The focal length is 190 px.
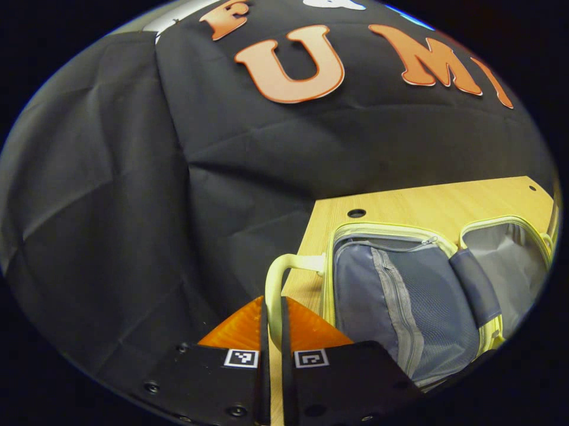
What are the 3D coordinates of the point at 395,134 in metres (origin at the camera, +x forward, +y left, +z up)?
(0.451, -0.342, 0.272)

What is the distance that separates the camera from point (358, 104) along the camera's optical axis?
42.9 cm

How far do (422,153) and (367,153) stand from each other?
197mm

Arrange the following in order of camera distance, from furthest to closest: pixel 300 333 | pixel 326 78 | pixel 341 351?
pixel 326 78 → pixel 300 333 → pixel 341 351

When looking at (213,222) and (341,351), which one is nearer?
(341,351)

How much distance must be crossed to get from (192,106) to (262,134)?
1.068 ft

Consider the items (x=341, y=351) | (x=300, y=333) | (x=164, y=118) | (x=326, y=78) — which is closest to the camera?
(x=341, y=351)

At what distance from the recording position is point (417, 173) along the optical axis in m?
0.500

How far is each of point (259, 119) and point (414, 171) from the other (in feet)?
1.760

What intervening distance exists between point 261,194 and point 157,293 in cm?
54.6

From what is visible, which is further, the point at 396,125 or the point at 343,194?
the point at 343,194

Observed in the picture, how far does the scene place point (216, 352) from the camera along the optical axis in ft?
0.192

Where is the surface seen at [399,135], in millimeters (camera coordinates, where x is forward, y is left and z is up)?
(449, -356, 269)

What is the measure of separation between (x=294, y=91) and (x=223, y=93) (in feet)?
0.769

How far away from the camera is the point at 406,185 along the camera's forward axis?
536 millimetres

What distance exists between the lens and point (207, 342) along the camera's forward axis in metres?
0.070

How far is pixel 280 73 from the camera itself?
0.414 metres

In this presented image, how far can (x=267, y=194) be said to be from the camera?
26.31 inches

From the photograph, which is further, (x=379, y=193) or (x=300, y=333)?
(x=379, y=193)

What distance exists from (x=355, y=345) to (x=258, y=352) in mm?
47

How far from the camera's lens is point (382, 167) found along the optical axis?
0.534 metres

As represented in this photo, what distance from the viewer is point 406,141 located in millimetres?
453

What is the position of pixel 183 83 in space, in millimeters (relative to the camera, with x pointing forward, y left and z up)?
(474, 377, 571)
